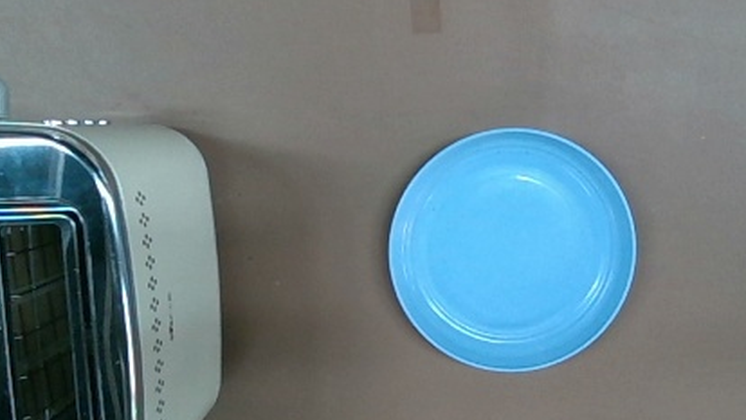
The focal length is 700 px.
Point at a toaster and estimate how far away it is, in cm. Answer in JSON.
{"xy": [80, 219], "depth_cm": 38.8}
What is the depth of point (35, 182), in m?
0.38
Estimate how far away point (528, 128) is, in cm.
55.1
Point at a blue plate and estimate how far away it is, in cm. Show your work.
Position in the image: (512, 231)
Edges: (425, 337), (599, 162)
Size in pixels = √((599 - 425)² + (337 - 162)²) = 247 px
Real size ≈ 19.9 cm
Distance from the camera = focal length × real size / size in pixels = 700 × 19.9 / 247 = 56.4 cm
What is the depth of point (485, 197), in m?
0.57
